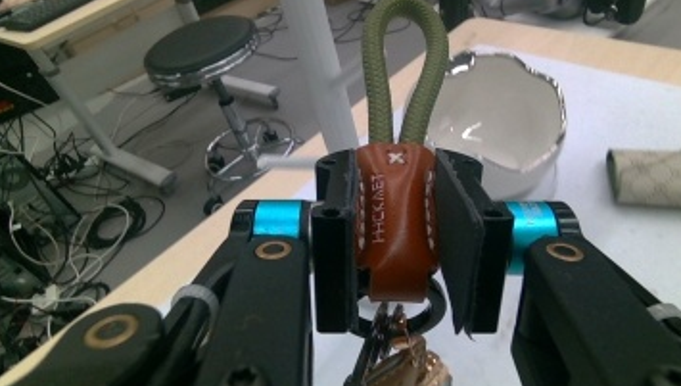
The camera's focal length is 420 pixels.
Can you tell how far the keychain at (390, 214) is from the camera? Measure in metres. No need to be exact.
0.10 metres
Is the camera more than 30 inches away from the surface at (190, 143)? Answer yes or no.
yes
